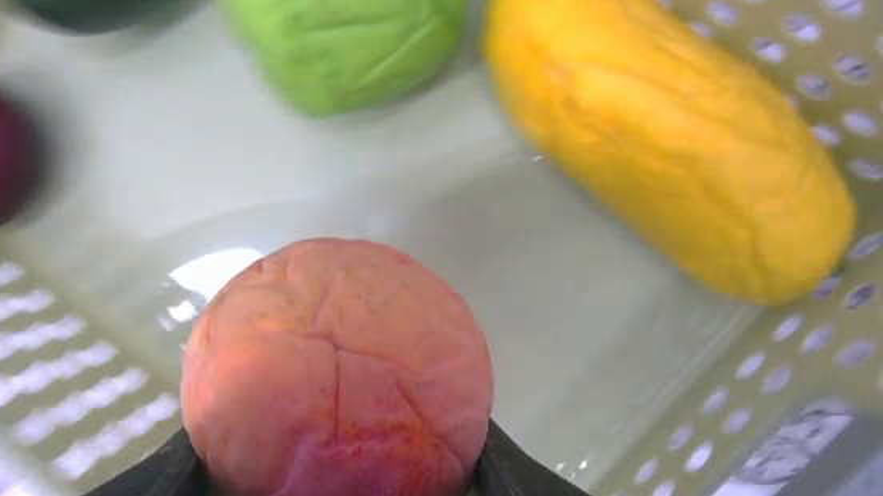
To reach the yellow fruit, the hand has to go right.
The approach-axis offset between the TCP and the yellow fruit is six centimetres.
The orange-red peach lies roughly five centimetres from the fingertips.
